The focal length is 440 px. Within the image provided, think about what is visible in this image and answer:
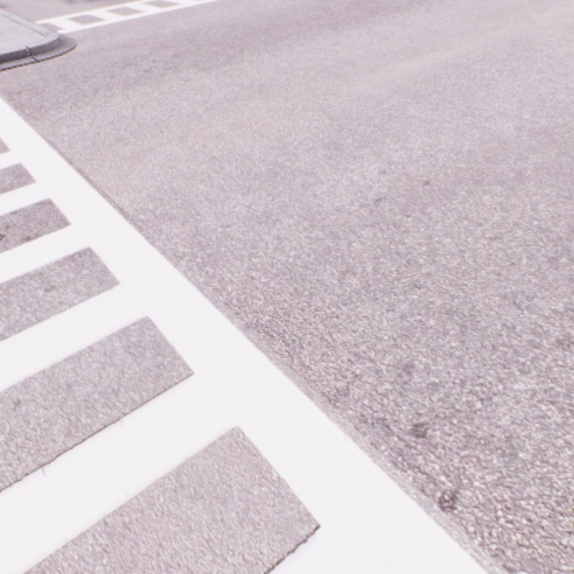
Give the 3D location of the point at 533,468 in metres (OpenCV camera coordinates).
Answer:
(1.47, 1.09, 2.72)

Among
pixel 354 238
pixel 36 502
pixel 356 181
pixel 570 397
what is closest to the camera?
pixel 36 502

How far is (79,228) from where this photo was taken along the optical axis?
191 inches

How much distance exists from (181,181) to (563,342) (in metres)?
4.45

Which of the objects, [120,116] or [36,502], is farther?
[120,116]

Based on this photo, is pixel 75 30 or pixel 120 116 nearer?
pixel 120 116

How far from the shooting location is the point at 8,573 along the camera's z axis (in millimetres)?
2285

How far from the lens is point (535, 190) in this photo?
5087 millimetres

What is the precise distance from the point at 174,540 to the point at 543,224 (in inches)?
172

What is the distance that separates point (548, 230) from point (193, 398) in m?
3.79

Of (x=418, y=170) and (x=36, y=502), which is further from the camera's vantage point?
(x=418, y=170)

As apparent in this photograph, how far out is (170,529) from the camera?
8.05 feet

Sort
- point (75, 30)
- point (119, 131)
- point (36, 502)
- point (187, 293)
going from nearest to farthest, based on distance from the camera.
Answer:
point (36, 502), point (187, 293), point (119, 131), point (75, 30)

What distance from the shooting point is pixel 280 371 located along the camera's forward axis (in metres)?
3.29

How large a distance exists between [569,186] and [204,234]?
13.4 ft

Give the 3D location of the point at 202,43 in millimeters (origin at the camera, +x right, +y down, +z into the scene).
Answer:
(-2142, -6096, 10971)

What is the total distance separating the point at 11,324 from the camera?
12.2 ft

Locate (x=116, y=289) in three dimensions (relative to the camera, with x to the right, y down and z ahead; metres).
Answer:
(-1.63, 0.02, 4.05)

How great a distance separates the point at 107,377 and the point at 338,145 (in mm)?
4459

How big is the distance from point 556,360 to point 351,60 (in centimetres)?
778

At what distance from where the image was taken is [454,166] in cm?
560

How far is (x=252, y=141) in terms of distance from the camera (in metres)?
6.42

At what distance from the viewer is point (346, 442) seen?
9.36 feet
